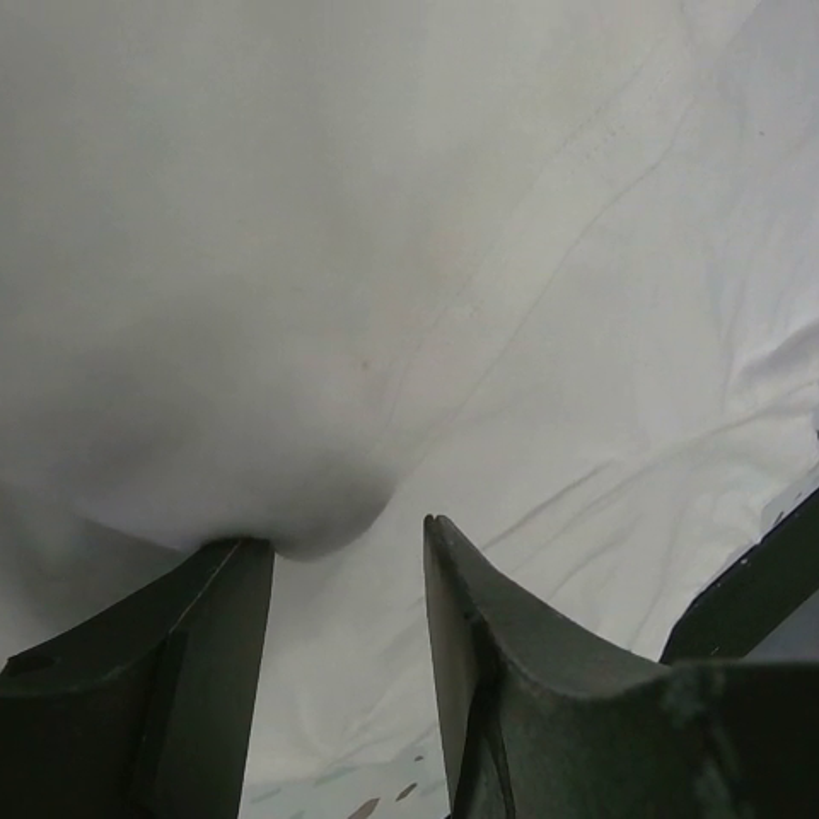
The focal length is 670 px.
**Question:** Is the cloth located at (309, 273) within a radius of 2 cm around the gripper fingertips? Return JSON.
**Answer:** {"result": false}

